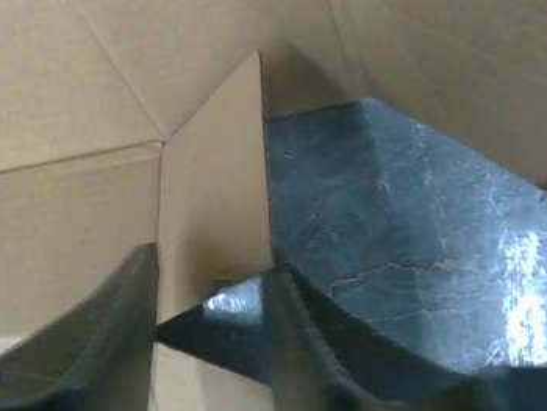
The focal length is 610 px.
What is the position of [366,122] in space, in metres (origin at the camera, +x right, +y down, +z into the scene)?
(0.026, -0.024, 0.175)

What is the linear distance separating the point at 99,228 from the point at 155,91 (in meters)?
0.046

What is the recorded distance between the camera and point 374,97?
0.572 feet

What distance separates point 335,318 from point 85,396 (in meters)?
0.047

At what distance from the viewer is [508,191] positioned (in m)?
0.166

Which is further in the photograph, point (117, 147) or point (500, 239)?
point (117, 147)

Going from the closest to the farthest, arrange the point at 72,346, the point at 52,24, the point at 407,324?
the point at 72,346 < the point at 52,24 < the point at 407,324

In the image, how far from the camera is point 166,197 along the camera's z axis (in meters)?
0.178

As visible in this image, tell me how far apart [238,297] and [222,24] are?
3.03 inches

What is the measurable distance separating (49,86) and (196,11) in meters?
0.051

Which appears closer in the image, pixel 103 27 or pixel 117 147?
pixel 103 27

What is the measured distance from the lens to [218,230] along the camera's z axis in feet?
0.491

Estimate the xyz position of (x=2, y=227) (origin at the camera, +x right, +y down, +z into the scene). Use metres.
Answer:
(-0.089, 0.007, 0.193)

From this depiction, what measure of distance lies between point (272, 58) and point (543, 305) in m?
0.095

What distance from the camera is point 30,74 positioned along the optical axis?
0.538ft

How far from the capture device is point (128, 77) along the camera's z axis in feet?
0.542

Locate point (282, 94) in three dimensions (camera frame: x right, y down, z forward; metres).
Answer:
(0.002, -0.031, 0.172)

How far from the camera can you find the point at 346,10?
14.7 centimetres

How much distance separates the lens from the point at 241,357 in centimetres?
17.8

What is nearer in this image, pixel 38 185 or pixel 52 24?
pixel 52 24

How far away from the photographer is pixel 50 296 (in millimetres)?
181

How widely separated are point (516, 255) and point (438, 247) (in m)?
0.019

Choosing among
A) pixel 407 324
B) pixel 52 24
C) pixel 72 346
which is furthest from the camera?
pixel 407 324
